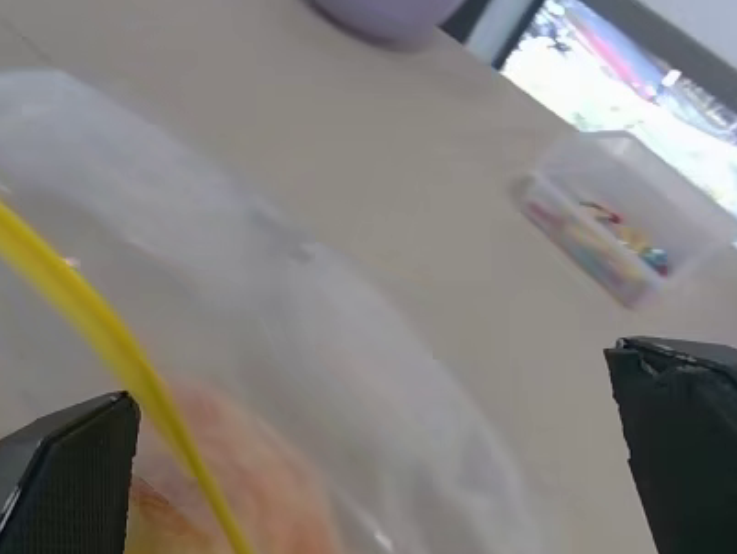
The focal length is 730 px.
**Question:** Pick the nearer of the spot at (567, 255) and the spot at (424, 542).
**Answer:** spot at (424, 542)

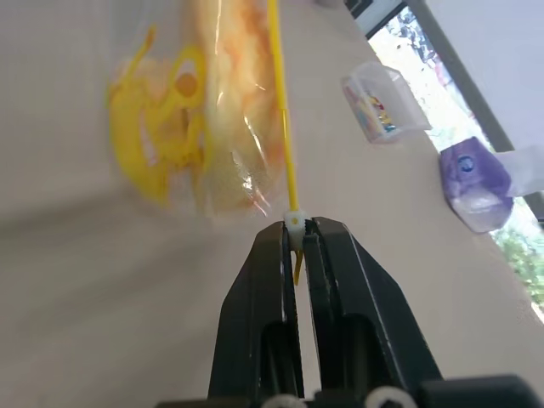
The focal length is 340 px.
**Question:** Pick the nearer of the spot at (125, 110) and the spot at (461, 87).
**Answer:** spot at (125, 110)

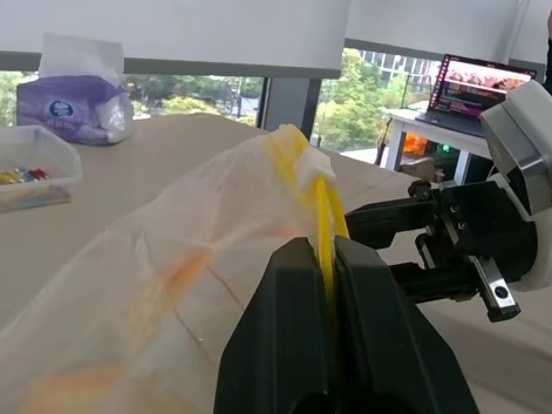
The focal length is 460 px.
**Question:** Pick the nearer of the spot at (97, 143) and the spot at (536, 230).
**Answer:** spot at (536, 230)

